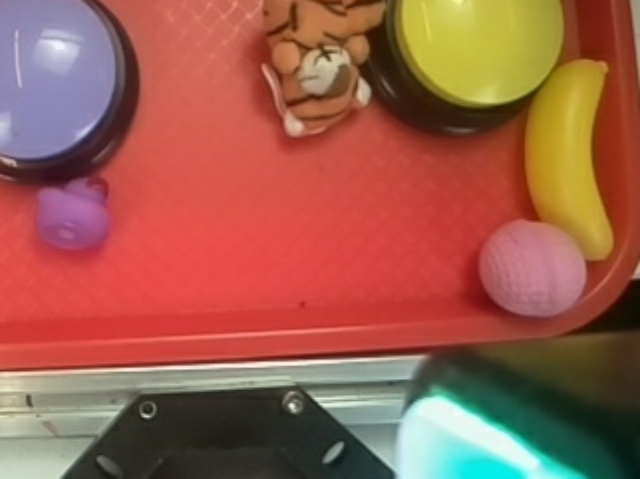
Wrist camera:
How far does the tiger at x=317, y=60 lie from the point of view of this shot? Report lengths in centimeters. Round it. About 27 cm.
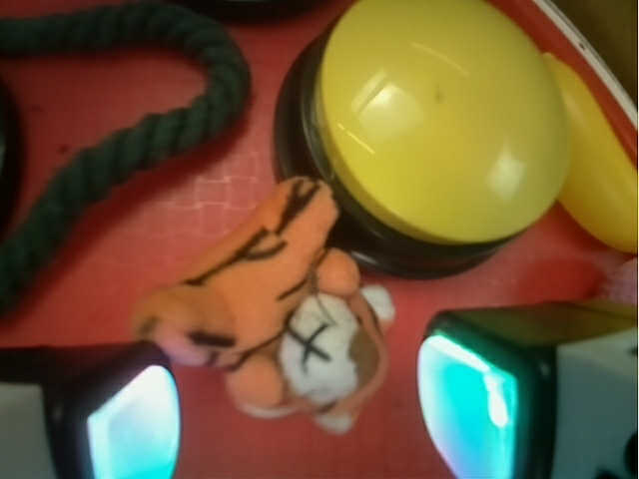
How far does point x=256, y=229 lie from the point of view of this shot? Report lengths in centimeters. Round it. About 8 cm.
